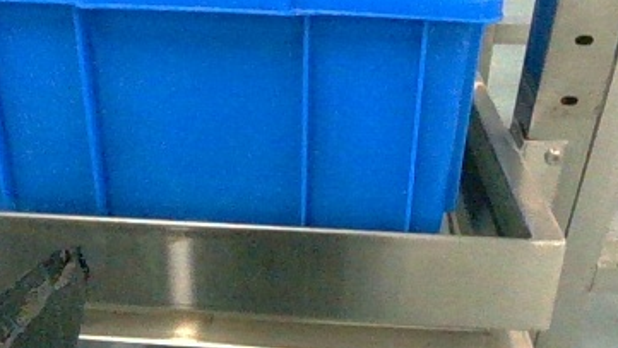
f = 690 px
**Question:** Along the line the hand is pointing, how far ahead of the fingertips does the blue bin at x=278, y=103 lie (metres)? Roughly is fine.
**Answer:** Approx. 0.28 m.

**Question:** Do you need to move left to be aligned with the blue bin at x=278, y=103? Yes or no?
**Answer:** Yes.

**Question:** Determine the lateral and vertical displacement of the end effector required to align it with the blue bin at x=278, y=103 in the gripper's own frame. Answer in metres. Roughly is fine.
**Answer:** 0.02 m left, 0.13 m down.

